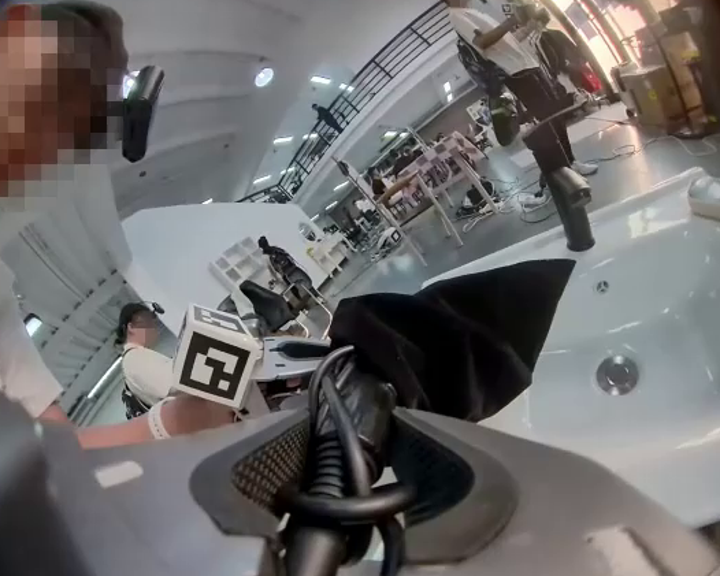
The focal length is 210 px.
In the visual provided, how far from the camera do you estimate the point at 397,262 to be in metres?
2.44

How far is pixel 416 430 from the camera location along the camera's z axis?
75 millimetres

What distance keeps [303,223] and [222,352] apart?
17.561ft

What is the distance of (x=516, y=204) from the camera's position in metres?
1.42

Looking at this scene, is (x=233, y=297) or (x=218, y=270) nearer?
(x=233, y=297)

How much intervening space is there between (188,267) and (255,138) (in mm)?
4987

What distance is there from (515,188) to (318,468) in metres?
2.44

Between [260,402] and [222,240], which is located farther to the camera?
[222,240]

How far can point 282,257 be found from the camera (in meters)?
3.15

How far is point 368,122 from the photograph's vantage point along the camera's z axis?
4844mm

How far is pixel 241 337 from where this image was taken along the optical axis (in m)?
0.15

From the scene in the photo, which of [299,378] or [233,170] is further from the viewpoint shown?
[233,170]

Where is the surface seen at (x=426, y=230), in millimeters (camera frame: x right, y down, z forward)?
(859, -752, 2606)

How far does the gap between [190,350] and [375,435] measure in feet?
0.50

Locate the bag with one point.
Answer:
(460,335)

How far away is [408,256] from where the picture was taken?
231.6cm

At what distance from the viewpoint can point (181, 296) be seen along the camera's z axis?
2501 mm

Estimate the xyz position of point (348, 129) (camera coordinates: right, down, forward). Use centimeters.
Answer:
(-27.9, -437.9, 500.7)

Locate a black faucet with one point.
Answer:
(570, 204)
